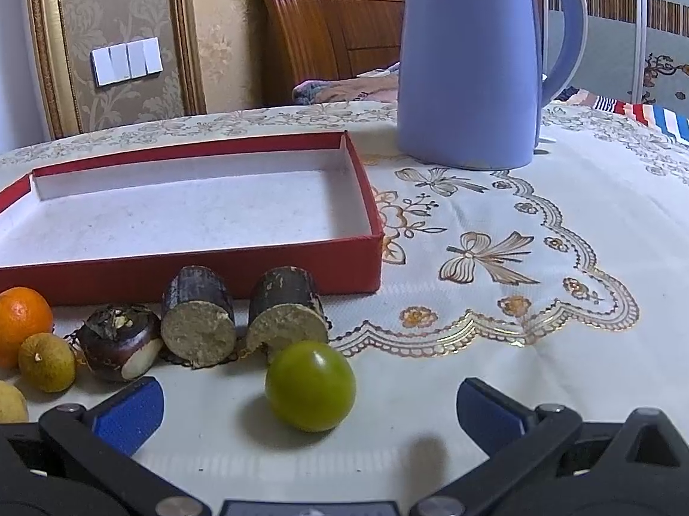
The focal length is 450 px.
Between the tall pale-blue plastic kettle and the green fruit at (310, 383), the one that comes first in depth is the green fruit.
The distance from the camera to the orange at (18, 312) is 18.3 cm.
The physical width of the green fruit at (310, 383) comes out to 3.3 cm.
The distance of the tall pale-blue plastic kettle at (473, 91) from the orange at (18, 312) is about 38.2 cm.
